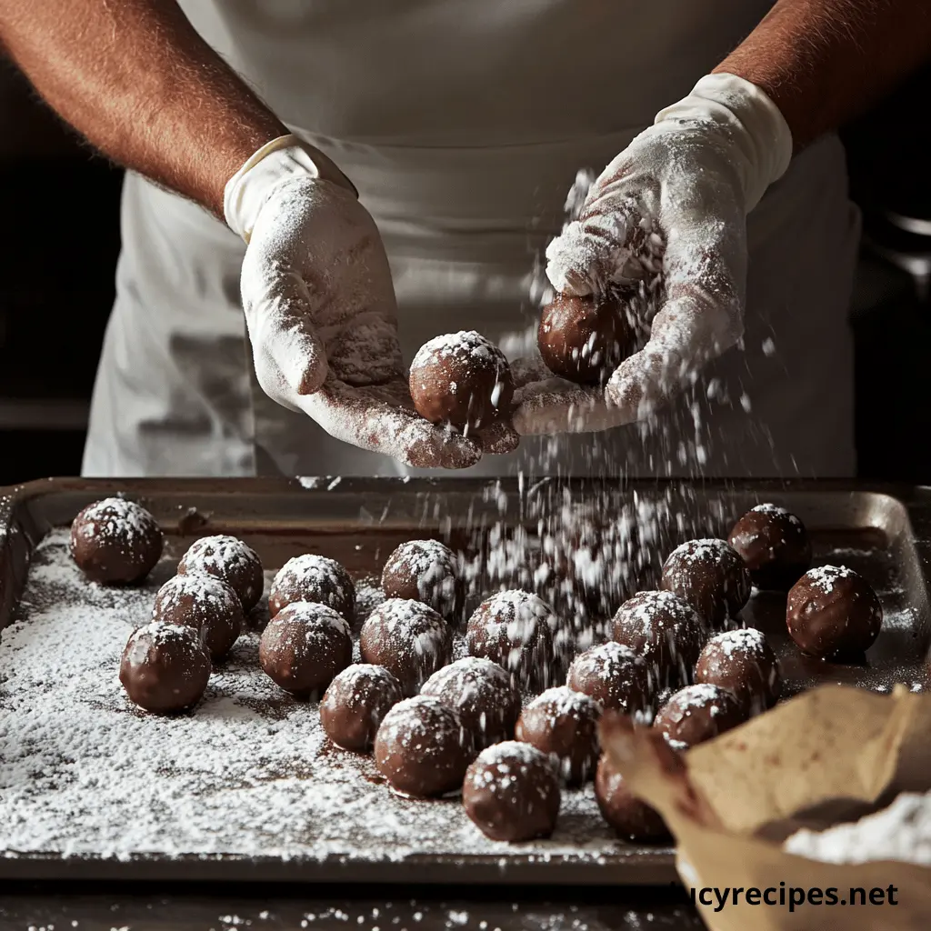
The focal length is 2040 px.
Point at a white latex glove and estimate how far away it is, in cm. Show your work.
Position in the image: (673, 239)
Endpoints: (573, 432), (748, 83)
Size in the image = sqrt((748 - 573)^2 + (432 - 83)^2) = 390 px
Physical size: about 18.2 cm
Depth = focal length * physical size / size in the image = 2040 * 18.2 / 390 = 95.2 cm
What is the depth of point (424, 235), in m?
1.14
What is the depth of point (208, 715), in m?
0.89
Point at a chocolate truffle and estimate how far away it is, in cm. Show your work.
Position in the image: (461, 381)
Endpoints: (411, 363), (511, 398)
Size in the image = sqrt((511 - 411)^2 + (398 - 363)^2) = 106 px
Physical size: about 4.8 cm
Depth = focal length * physical size / size in the image = 2040 * 4.8 / 106 = 92.4 cm
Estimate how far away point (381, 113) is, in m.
1.12
